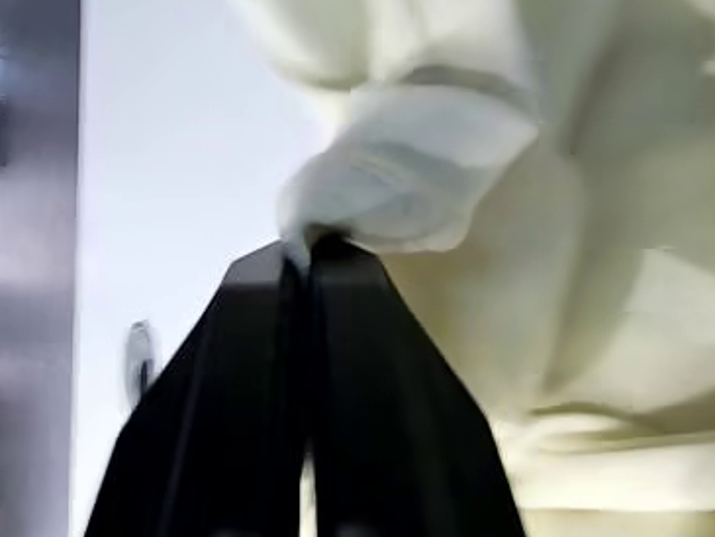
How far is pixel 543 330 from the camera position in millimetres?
118

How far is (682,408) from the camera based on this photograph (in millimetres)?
110

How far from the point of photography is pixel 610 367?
0.385ft

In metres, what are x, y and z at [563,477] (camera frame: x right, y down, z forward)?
(0.041, 0.042, 0.121)

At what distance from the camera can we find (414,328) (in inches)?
2.81

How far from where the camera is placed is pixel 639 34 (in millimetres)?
118

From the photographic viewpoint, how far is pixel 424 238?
10.0 centimetres

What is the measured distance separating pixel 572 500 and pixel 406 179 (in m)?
0.075

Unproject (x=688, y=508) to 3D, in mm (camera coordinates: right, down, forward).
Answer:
(59, 43, 108)

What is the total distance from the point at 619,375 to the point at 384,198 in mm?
60

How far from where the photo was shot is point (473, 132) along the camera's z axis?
0.353 ft

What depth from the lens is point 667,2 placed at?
11.8 cm

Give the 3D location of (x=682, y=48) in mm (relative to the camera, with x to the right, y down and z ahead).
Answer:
(64, -43, 116)

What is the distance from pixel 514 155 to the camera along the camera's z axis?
11.2 centimetres

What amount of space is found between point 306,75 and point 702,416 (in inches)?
4.74
